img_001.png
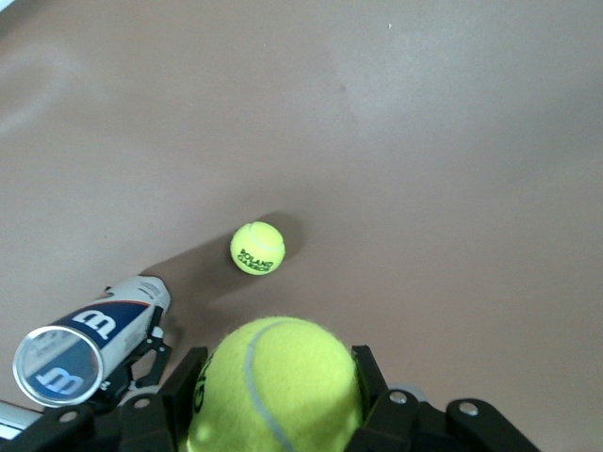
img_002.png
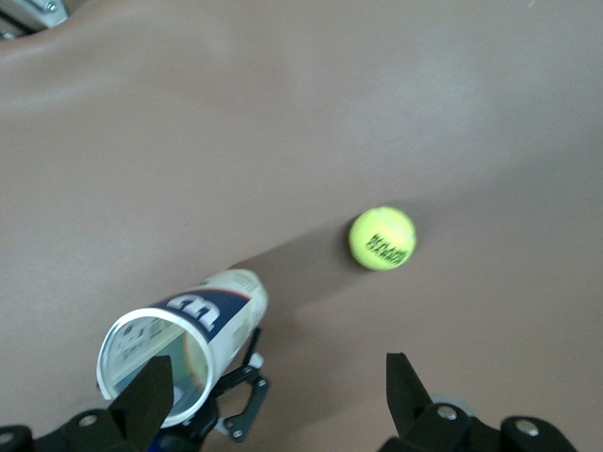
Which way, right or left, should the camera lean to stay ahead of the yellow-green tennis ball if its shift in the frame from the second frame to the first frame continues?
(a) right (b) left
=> b
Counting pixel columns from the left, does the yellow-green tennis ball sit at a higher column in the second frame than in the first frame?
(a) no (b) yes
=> b
